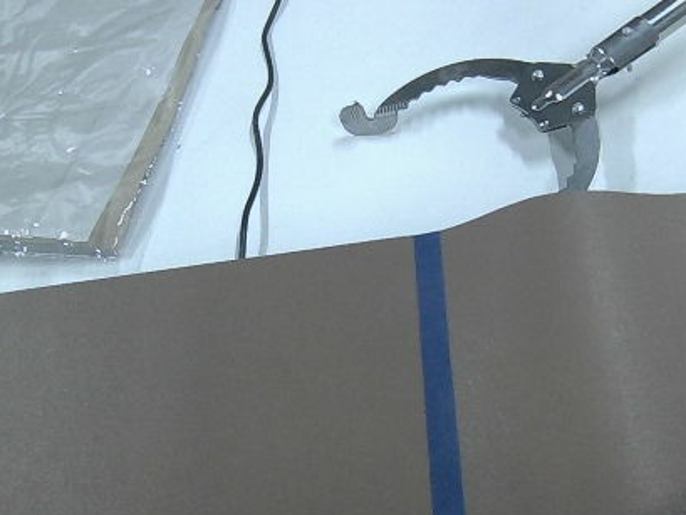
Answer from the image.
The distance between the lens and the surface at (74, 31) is 0.60 meters.
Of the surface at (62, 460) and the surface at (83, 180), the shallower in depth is the surface at (62, 460).
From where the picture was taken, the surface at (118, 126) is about 0.52 meters away.
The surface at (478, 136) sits 0.46 meters from the camera.
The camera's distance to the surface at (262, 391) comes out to 0.27 meters.
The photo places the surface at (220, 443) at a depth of 0.26 meters.
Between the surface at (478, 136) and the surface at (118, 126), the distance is 0.24 meters.
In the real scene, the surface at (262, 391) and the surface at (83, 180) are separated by 0.28 meters, point to point.
